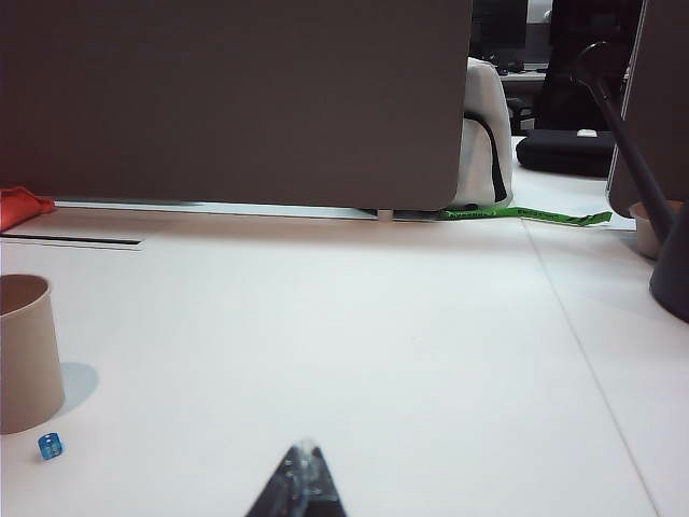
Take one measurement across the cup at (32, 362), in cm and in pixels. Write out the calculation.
Actual span ≈ 10.6 cm
Opposite edges: (32, 276), (32, 427)
Apparent span = 427 - 276 = 151 px
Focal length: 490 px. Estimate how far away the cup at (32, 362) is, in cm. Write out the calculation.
Depth = focal length × actual span / apparent span = 490 × 10.6 / 151 = 34.4 cm
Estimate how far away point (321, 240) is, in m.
0.66
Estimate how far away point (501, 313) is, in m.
0.48
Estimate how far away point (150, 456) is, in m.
0.32
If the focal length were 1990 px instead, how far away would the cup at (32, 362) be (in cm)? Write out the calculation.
Depth = focal length × actual span / apparent span = 1990 × 10.6 / 151 = 139.7 cm
